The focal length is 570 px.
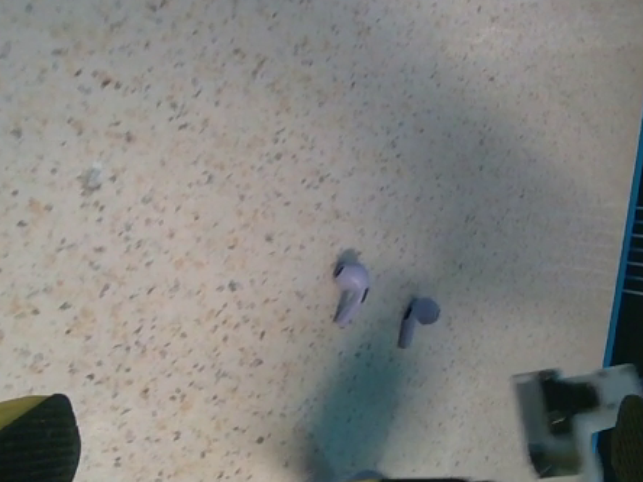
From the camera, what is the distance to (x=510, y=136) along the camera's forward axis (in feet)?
1.329

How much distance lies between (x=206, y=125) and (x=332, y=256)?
9.5 centimetres

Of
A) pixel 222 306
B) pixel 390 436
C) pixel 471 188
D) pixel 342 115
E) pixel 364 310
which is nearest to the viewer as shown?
pixel 222 306

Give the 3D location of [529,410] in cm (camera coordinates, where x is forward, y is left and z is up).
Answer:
(25.1, -9.3, -7.5)

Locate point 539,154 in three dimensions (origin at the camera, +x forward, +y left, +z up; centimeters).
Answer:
(44.9, -17.7, 7.0)

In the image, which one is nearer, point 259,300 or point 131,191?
point 131,191

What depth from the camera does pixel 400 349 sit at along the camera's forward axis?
0.330 meters

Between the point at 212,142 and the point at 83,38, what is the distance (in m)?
0.058

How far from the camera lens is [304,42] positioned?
0.244 meters

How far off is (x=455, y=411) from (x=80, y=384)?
0.273 m

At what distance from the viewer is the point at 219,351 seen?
231 millimetres

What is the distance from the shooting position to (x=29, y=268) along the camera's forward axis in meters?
0.173

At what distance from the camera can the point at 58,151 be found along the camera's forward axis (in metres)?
0.174

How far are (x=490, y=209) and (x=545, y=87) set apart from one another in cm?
12.7

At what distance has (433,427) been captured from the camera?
0.370 metres

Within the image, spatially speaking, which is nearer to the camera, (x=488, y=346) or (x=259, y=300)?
(x=259, y=300)

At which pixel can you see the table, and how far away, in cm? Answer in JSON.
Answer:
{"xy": [236, 48], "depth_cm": 21.8}

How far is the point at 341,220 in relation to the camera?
277 mm
